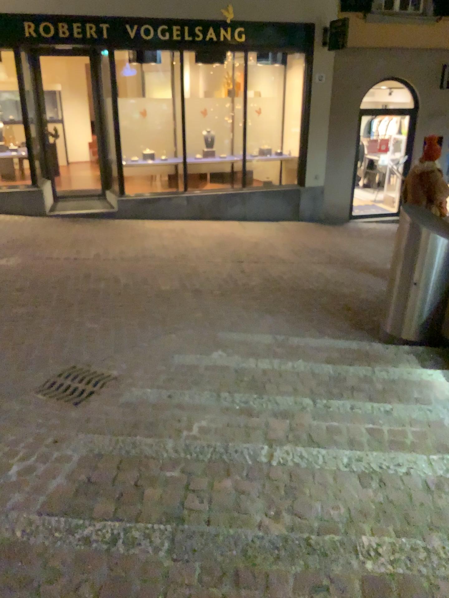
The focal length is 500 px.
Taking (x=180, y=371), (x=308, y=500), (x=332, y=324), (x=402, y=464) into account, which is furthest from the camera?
(x=332, y=324)

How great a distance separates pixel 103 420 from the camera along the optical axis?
2771 millimetres

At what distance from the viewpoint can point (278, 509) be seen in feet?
6.61

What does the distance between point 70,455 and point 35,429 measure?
1.16 ft

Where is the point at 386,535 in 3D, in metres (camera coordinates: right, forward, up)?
(0.60, 1.85, -0.89)

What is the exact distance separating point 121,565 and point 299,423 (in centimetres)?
129

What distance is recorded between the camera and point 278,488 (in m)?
2.15

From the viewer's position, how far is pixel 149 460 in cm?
238

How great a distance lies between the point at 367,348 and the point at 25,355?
2.63 metres

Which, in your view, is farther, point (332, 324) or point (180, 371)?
point (332, 324)

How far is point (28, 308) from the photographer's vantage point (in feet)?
14.6

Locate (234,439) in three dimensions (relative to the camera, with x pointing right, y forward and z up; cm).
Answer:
(5, 257, -75)

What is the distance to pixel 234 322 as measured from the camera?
4570mm

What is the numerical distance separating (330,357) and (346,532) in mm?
2041

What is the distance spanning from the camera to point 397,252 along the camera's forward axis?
4207mm

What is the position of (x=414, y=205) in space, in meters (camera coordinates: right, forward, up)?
(1.50, 3.95, 0.68)

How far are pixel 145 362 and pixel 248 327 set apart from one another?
3.89 ft

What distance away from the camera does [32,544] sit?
1.84 m

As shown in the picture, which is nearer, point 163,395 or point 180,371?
point 163,395

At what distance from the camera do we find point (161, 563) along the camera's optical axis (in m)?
1.73

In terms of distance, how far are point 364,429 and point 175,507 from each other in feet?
3.72

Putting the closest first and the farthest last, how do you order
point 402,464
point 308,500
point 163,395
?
1. point 308,500
2. point 402,464
3. point 163,395
